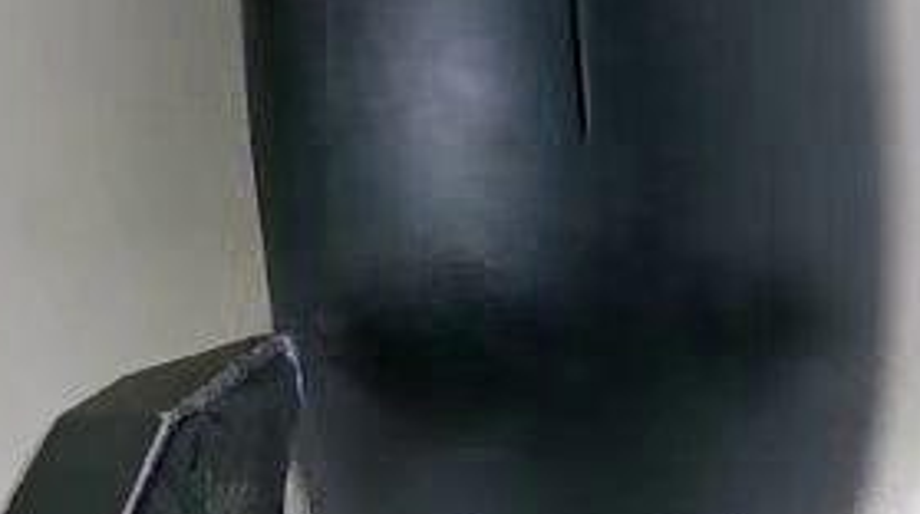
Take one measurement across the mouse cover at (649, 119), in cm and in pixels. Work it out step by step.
Actual size ≈ 6.4 cm
Edges: (252, 137), (881, 110)
Size in the image = sqrt((881 - 252)^2 + (137 - 110)^2) = 630 px
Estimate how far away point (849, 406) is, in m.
0.128
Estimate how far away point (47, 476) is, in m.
0.070
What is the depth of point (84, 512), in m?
0.068
